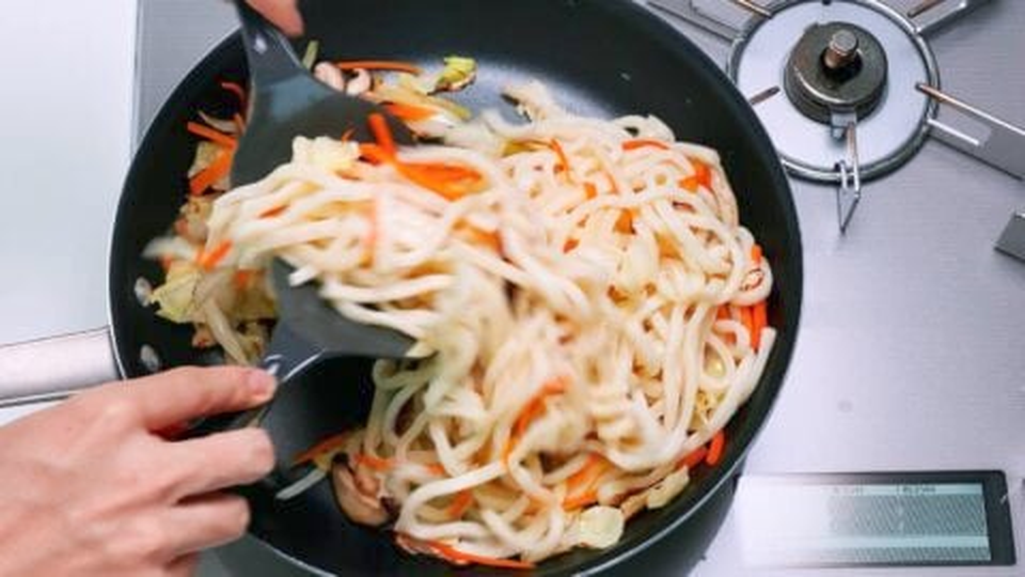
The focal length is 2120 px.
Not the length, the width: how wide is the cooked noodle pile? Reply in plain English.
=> I'd say 22.2 centimeters.
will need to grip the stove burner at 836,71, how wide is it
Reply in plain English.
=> I'd estimate 4.9 centimeters.
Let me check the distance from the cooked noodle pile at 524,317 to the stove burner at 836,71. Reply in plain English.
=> Best guess: 22.4 centimeters.
